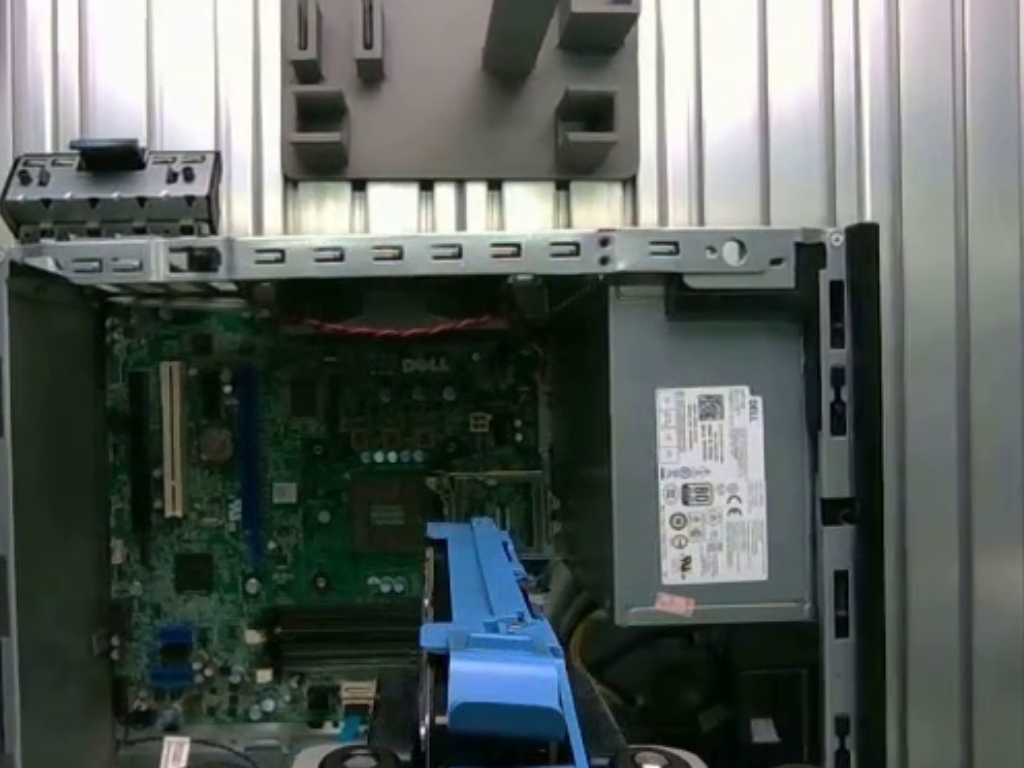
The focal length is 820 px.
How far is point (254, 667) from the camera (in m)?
0.460
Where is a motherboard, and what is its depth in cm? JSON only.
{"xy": [283, 453], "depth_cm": 46.1}
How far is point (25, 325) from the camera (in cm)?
33.4
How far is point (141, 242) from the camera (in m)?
0.305
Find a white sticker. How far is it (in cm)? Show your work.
Position in the image: (711, 428)
Endpoints: (708, 389), (715, 583)
Span in pixels = √((715 − 708)² + (583 − 389)²) = 194 px
Actual span ≈ 7.7 cm
Depth = focal length × actual span / span in pixels = 820 × 7.7 / 194 = 32.5 cm
